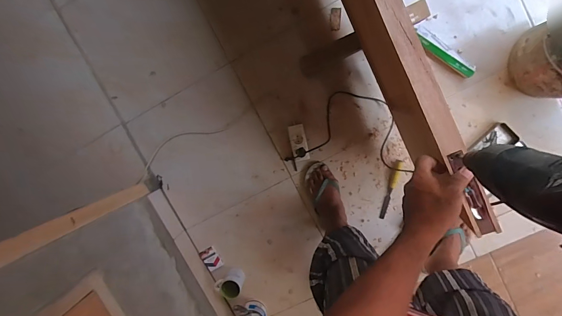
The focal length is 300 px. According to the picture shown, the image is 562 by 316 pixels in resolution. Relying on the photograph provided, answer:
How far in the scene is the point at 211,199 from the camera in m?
1.206

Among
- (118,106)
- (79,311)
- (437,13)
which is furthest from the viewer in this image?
(118,106)

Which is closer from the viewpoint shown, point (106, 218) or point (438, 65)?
point (106, 218)

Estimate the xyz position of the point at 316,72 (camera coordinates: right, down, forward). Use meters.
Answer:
(0.134, -0.321, 1.135)

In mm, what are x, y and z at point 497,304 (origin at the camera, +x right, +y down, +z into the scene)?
(457, 309, 638)

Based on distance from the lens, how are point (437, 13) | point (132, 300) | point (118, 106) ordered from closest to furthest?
point (132, 300) → point (437, 13) → point (118, 106)

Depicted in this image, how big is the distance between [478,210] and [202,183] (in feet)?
3.101

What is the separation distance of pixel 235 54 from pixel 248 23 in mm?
122

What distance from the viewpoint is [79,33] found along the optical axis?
1174 millimetres

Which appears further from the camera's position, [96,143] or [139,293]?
[96,143]

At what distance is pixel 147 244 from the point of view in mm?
1024

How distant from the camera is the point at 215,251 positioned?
124.5 centimetres

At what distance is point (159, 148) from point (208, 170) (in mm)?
212

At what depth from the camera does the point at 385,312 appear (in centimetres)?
34.6

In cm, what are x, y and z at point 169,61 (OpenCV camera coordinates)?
(-42.4, -36.8, 114.9)

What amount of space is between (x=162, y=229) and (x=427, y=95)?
1003 mm

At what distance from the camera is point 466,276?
75.0cm

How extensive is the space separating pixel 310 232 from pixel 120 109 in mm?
899

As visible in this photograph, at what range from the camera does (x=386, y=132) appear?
1.136 meters

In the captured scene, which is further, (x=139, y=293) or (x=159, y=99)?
(x=159, y=99)

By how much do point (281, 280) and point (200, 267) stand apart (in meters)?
0.334

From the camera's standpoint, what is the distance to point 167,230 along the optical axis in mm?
1145

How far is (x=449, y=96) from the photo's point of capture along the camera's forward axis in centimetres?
109.8
